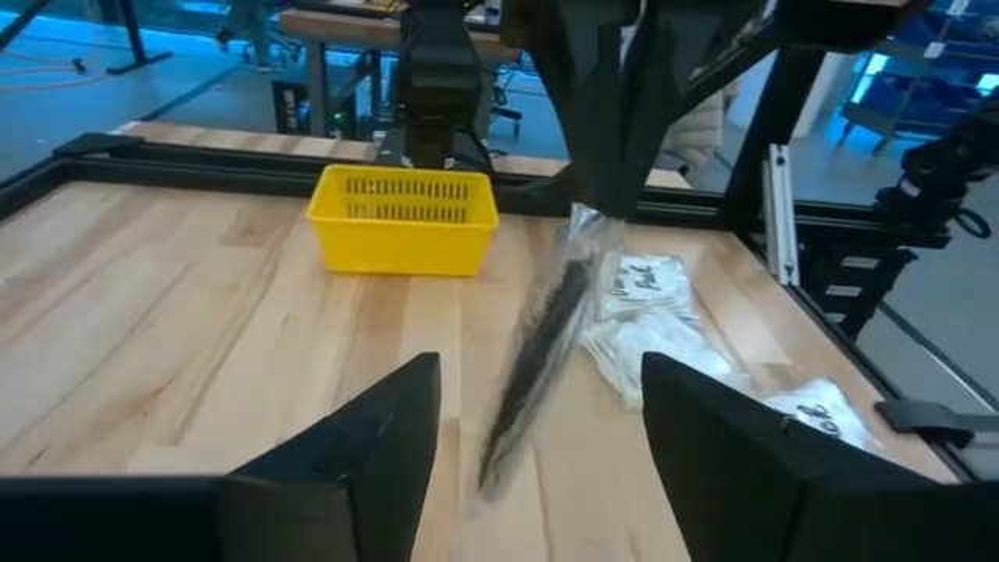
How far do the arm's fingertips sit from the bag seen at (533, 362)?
1.3cm.
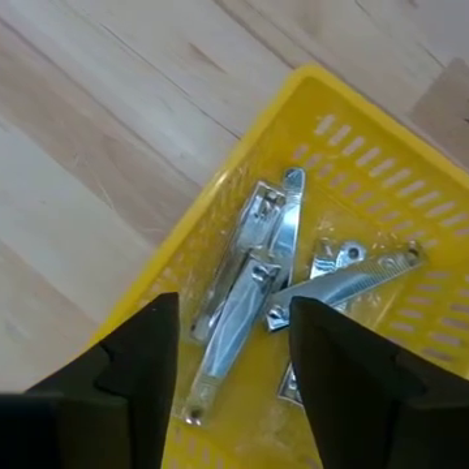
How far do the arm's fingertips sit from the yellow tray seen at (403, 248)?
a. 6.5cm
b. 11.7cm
b
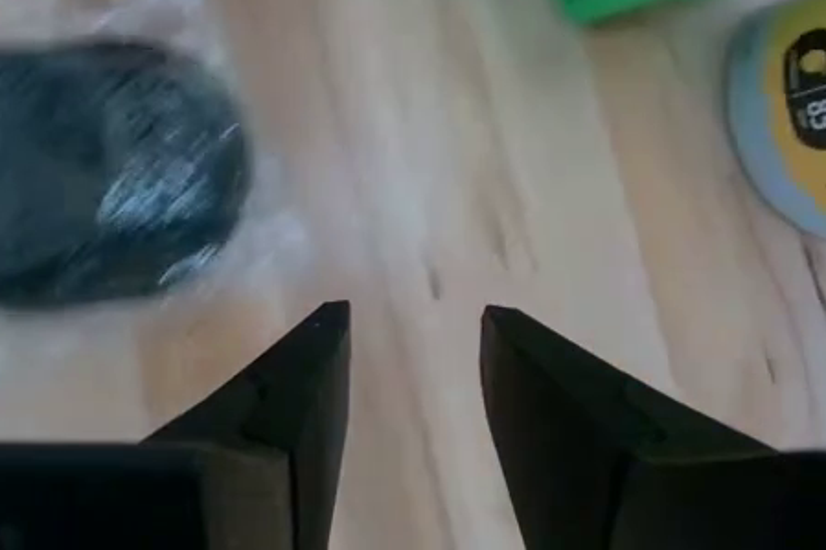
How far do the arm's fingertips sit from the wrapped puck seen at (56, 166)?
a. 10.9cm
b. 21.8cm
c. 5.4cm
a
